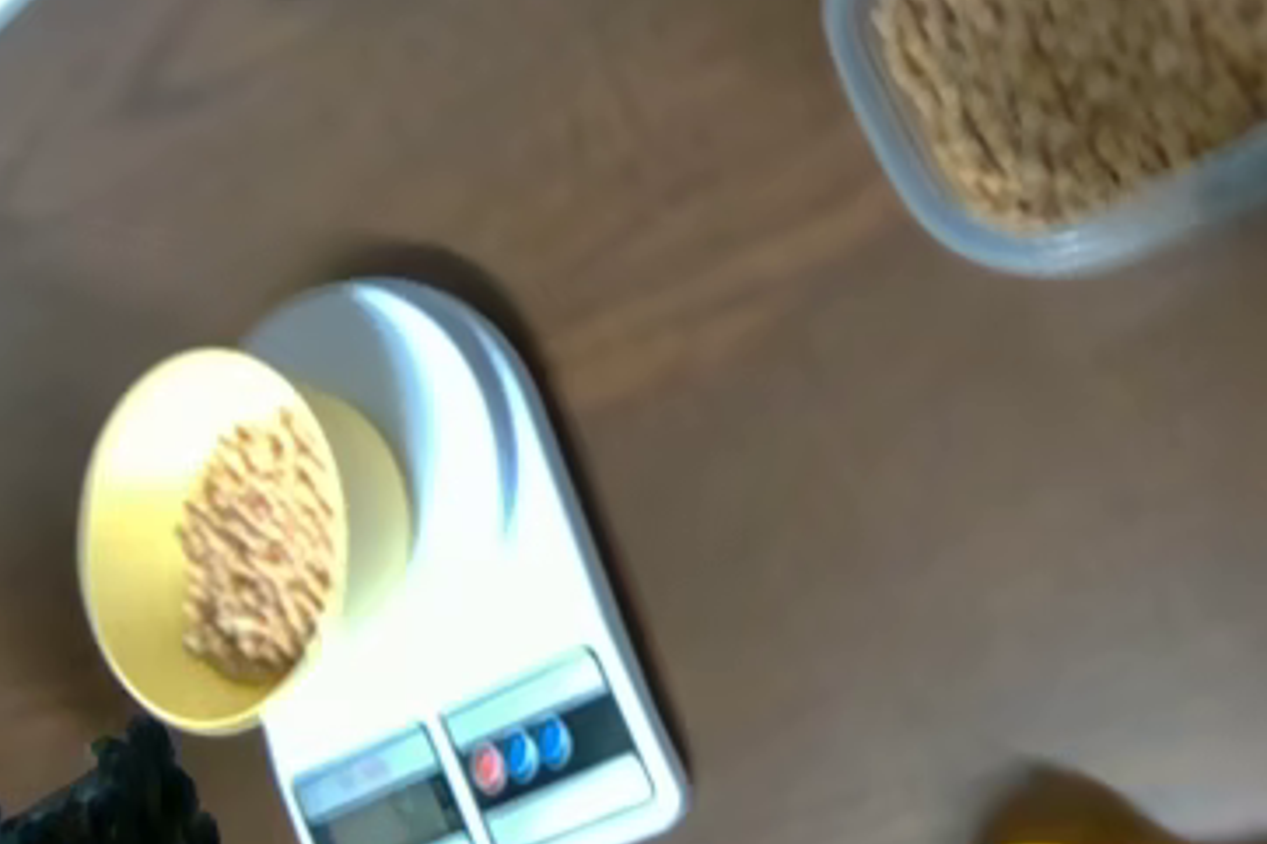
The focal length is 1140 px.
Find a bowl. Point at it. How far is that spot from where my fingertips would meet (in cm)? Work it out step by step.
Where the fingertips would meet: at (729, 819), depth: about 9.5 cm
Bowl: at (208, 390), depth: about 38.6 cm
Forward = object depth - fingertip depth = 38.6 - 9.5 = 29.1 cm
Right of the fingertips: about -17.8 cm
Down from the fingertips: about -3.9 cm
Total distance = sqrt(forward^2 + right^2 + down^2) = sqrt(29.1^2 + (-17.8)^2 + (-3.9)^2) = 34.3 cm
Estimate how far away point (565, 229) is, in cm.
41.4
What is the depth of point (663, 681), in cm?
38.0
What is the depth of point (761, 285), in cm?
37.9
